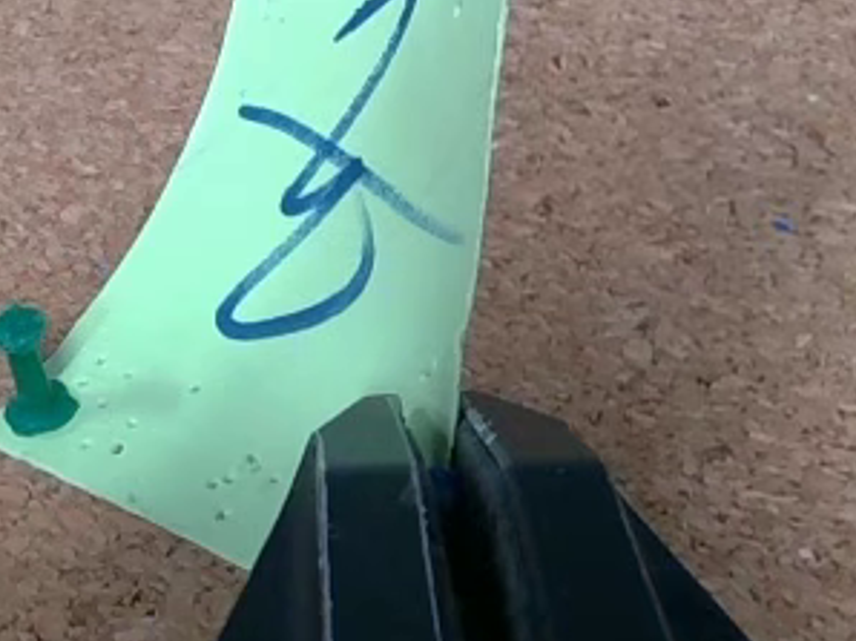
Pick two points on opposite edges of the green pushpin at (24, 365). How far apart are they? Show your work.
True size: about 1.4 cm
Edges: (5, 308), (48, 433)
Apparent size = sqrt((48 - 5)^2 + (433 - 308)^2) = 132 px
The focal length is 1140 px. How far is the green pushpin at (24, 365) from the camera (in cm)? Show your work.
Distance from the camera = focal length * true size / apparent size = 1140 * 1.4 / 132 = 12.1 cm
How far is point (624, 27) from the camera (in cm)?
15.5
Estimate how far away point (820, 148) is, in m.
0.14
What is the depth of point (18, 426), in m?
0.12
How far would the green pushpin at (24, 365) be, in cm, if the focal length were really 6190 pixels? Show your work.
Distance from the camera = focal length * true size / apparent size = 6190 * 1.4 / 132 = 65.7 cm
